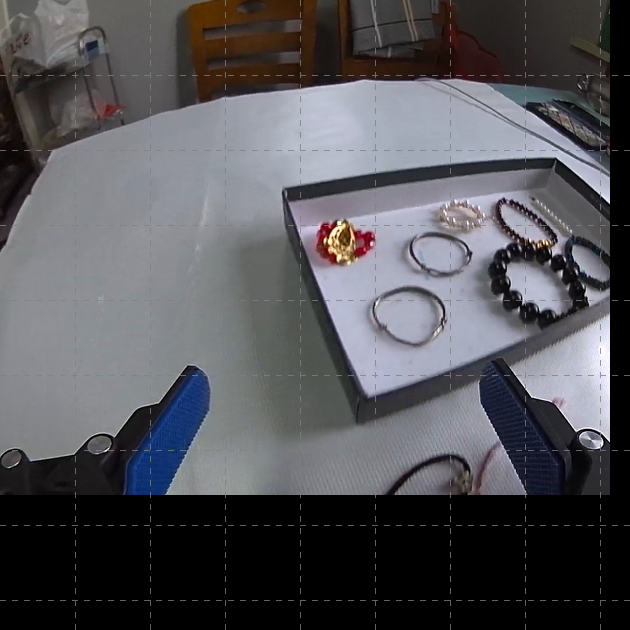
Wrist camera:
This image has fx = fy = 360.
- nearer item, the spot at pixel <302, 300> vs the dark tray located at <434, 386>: dark tray located at <434, 386>
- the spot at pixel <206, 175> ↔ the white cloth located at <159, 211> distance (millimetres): 67
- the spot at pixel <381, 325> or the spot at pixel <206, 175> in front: spot at pixel <381, 325>
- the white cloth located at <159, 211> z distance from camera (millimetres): 324
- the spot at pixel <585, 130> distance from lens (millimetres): 462
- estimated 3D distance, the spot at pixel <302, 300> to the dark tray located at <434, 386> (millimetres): 108
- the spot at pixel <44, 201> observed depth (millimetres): 362
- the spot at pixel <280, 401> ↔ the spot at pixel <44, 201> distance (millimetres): 387
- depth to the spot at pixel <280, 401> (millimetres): 189
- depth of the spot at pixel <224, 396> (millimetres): 192
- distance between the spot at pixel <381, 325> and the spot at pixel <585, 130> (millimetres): 562
